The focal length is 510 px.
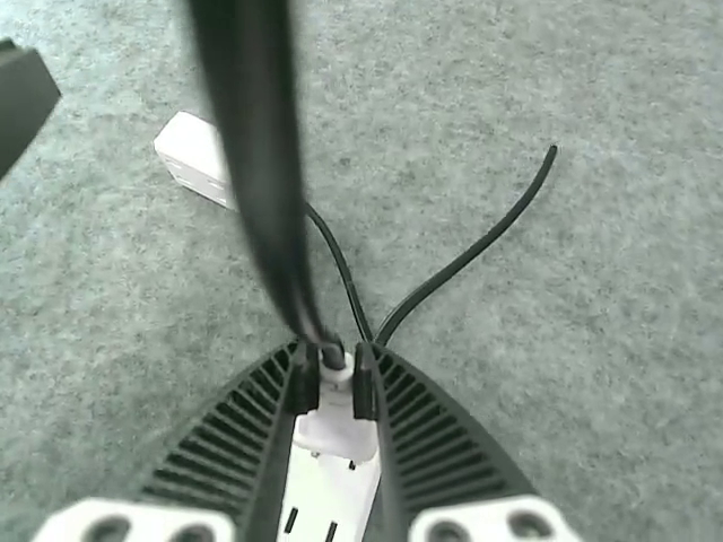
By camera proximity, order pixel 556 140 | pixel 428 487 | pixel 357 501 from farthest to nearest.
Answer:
pixel 556 140 → pixel 357 501 → pixel 428 487

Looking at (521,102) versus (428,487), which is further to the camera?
(521,102)

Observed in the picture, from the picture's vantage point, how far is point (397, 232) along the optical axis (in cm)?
21.6

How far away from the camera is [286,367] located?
0.390 ft

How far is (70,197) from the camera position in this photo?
0.23 m

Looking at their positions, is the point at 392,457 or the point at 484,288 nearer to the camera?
the point at 392,457

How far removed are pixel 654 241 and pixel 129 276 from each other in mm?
216

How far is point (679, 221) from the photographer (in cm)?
21.3

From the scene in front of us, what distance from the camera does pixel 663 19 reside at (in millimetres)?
277

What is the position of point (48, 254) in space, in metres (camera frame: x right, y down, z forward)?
(-0.139, -0.007, 0.218)

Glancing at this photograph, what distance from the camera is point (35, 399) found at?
0.19m

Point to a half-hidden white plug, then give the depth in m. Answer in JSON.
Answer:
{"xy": [332, 425], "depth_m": 0.135}

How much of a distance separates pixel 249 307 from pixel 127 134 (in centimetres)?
11.8

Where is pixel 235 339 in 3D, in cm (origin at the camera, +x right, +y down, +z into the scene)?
(-5.3, 2.6, 19.6)

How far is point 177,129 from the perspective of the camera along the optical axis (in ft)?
0.69

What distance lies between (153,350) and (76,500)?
5.5 cm

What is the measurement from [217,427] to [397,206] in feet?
0.48

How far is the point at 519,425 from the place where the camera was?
17.6 cm
